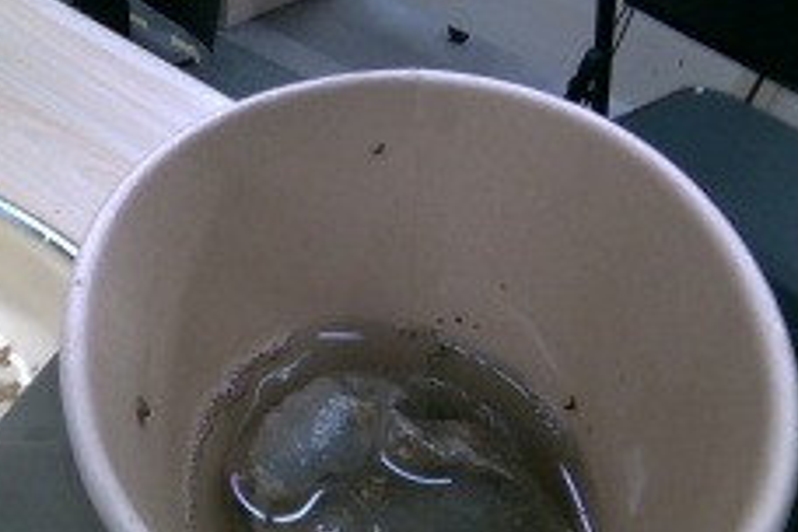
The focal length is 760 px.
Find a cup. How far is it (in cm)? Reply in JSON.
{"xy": [411, 197], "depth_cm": 11.1}
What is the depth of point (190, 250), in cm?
9.5
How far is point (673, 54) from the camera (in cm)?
132.3
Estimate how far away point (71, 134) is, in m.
0.424
